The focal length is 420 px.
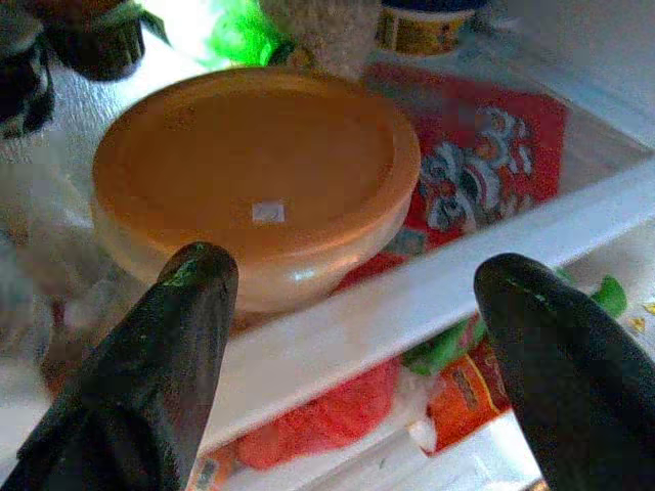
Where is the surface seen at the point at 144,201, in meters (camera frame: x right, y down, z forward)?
(-0.068, -0.016, 0.152)

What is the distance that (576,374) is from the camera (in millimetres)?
65

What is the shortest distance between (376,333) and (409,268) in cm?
3.7

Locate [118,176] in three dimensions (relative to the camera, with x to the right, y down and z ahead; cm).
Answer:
(-8.1, -2.6, 15.7)

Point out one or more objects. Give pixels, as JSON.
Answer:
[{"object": "red printed packet", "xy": [481, 152]}, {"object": "orange lid", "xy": [255, 173]}]

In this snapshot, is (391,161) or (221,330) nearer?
(221,330)

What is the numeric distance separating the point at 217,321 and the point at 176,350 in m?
0.020

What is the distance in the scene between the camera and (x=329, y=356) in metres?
0.160

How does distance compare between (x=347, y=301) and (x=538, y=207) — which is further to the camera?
(x=538, y=207)

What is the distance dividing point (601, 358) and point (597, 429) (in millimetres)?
11

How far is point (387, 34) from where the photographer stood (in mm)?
391

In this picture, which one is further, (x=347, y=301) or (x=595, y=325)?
(x=347, y=301)

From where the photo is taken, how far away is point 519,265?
0.089 m

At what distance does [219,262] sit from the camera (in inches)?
3.55

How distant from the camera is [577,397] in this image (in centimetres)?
6.5

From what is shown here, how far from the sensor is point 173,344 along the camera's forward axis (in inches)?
2.51

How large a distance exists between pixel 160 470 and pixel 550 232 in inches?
8.36

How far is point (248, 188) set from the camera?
0.537ft
